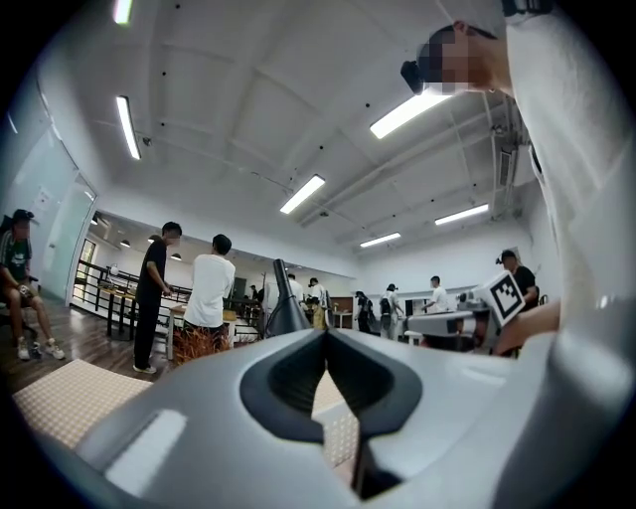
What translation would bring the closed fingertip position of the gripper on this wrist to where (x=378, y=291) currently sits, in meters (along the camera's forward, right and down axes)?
(4.752, 1.950, 1.276)

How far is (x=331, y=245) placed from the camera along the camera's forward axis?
16.197 feet

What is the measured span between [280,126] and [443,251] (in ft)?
16.27

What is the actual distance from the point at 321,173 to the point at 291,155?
26.94 inches

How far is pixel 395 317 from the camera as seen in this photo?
3.29m

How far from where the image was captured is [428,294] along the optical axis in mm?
3699

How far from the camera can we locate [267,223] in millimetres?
3784

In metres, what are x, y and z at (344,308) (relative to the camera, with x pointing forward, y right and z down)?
(5.391, 0.881, 2.092)

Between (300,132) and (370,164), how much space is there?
1357mm

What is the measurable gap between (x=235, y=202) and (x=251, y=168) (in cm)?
103.4

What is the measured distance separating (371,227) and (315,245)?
1747 millimetres

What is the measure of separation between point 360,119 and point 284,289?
2557 millimetres

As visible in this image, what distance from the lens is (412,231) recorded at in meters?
4.07

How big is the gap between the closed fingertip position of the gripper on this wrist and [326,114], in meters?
2.66

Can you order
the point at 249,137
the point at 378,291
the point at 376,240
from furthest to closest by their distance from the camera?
the point at 378,291
the point at 376,240
the point at 249,137

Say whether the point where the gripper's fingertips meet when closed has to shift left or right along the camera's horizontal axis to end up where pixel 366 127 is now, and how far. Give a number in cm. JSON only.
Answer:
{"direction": "right", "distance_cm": 68.7}

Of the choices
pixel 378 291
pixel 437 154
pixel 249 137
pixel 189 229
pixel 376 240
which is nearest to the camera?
pixel 437 154

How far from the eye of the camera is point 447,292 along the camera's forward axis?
11.020ft

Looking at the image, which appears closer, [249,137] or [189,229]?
[249,137]

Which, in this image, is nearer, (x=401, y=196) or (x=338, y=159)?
(x=338, y=159)

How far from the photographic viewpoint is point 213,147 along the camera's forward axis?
2.20 m

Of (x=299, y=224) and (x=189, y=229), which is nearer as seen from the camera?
(x=189, y=229)

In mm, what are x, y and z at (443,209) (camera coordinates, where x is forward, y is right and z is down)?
(3028, 3038, -1084)

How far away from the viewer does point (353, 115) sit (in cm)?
171.7

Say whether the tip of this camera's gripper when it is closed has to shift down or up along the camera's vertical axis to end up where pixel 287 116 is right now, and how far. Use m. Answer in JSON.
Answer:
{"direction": "up", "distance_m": 2.180}

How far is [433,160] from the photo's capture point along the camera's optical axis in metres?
2.05

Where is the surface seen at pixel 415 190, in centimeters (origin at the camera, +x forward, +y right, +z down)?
(276.2, 203.1, -134.1)
